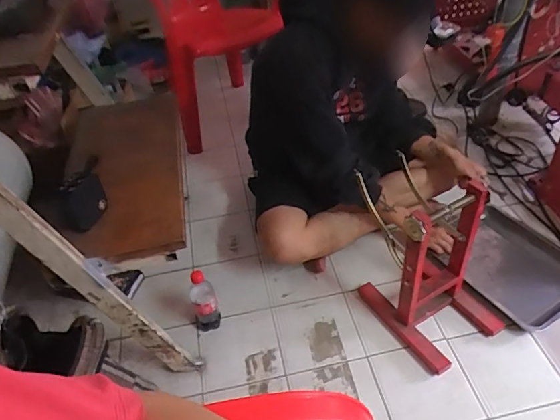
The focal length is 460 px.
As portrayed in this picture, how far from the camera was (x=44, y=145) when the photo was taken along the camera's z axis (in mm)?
1935

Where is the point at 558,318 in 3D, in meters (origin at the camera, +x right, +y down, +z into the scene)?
(0.730, 0.284, 1.219)

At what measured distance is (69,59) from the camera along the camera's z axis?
1348 millimetres

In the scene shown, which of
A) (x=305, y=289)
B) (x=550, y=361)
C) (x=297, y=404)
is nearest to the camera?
(x=297, y=404)

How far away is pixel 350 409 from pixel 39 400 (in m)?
0.330

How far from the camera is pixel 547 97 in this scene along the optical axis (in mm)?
1594

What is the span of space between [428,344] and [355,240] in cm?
39.0

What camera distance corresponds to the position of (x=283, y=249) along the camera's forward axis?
121.2cm

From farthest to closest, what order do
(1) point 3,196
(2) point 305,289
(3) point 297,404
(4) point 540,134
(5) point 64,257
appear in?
(4) point 540,134
(2) point 305,289
(5) point 64,257
(1) point 3,196
(3) point 297,404

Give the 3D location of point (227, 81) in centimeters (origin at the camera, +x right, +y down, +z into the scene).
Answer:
(-31.3, -77.2, 278.2)

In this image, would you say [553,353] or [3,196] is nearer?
[3,196]

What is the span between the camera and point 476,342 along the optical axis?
119.9cm

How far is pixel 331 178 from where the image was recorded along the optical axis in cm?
133.9

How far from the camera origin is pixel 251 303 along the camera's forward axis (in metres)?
1.357

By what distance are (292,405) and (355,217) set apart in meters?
1.008

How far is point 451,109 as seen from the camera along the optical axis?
223.0 cm

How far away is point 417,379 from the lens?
1137 mm

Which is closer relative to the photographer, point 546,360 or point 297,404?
point 297,404

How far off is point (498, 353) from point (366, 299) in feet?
1.166

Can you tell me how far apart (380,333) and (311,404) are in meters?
0.781

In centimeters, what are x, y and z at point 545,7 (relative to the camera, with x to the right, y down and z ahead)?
(114.4, -87.2, 200.1)

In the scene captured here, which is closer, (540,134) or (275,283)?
(275,283)

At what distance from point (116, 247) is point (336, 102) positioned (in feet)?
2.754
